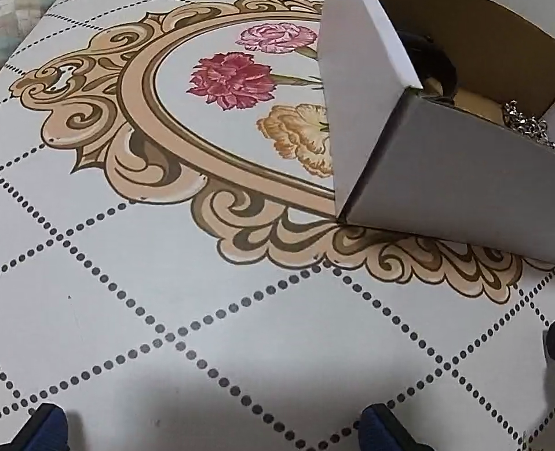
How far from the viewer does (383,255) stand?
0.457 feet

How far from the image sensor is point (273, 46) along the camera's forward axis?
0.195 meters

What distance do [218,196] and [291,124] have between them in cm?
5.3

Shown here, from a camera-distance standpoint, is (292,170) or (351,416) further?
(292,170)

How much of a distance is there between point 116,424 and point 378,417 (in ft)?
0.289

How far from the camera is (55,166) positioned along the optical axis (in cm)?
14.1

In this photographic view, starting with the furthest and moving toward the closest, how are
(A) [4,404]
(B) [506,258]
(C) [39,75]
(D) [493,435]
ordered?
1. (C) [39,75]
2. (B) [506,258]
3. (D) [493,435]
4. (A) [4,404]

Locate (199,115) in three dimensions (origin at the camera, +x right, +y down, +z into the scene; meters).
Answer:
(-0.035, -0.053, 0.161)

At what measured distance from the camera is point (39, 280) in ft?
0.382

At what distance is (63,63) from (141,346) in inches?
7.20

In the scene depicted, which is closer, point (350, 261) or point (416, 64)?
point (350, 261)

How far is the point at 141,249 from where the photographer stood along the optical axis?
5.02 inches

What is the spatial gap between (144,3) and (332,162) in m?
0.189

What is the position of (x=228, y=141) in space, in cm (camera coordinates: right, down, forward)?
(-2.1, -3.8, 15.6)

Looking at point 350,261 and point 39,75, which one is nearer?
point 350,261

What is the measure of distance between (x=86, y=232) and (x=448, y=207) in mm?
141

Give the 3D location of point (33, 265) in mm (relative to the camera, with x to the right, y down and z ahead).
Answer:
(-97, 12, 119)

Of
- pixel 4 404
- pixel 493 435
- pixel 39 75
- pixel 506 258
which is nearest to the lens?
pixel 4 404

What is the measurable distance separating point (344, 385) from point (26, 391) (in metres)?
0.119

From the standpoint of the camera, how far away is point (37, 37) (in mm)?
193

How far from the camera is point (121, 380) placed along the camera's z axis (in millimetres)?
104

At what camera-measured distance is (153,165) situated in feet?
0.478

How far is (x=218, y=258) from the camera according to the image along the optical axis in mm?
130
